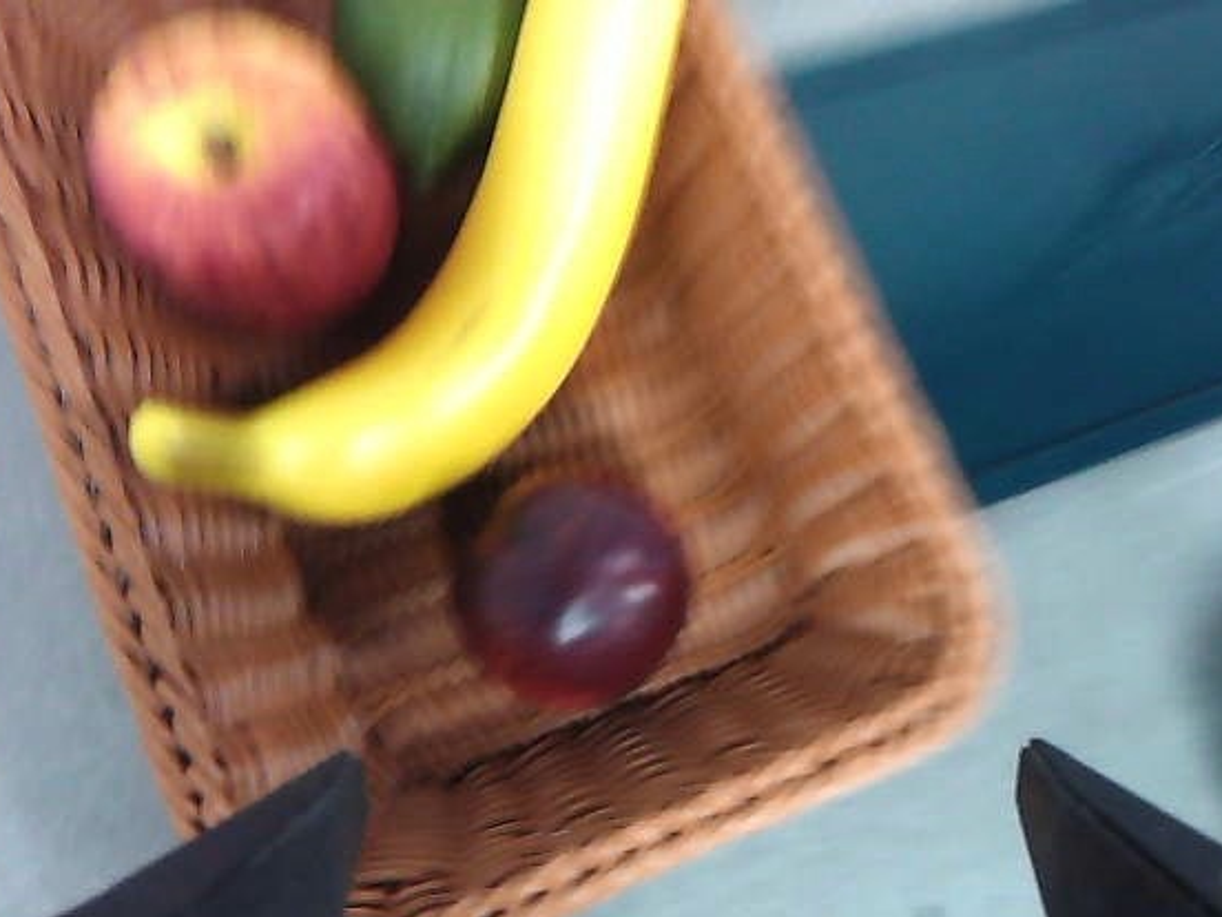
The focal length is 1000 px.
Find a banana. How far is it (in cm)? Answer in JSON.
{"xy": [470, 308], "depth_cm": 25.9}
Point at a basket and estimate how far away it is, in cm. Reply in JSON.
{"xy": [857, 508], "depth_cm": 27.1}
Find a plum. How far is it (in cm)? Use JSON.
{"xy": [572, 594], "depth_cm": 22.8}
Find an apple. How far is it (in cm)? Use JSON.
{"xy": [240, 167], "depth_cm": 23.4}
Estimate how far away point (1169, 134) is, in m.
0.35
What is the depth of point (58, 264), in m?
0.24
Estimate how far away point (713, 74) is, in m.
0.27
